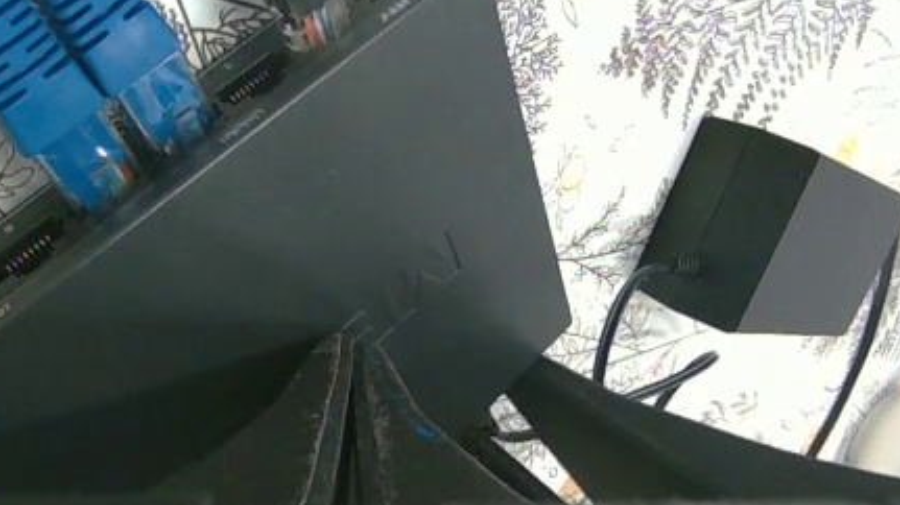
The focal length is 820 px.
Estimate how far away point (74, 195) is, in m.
0.114
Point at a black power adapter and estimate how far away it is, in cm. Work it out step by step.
Pixel: (792, 243)
Opposite edges: (730, 332), (811, 151)
Size in the image = √((811 - 730)² + (332 - 151)²) = 198 px
True size ≈ 5.5 cm
Distance = focal length × true size / size in the image = 820 × 5.5 / 198 = 22.8 cm
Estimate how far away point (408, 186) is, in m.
0.141
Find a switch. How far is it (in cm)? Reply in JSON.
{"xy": [291, 232], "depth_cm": 12.8}
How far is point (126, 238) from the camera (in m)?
0.110
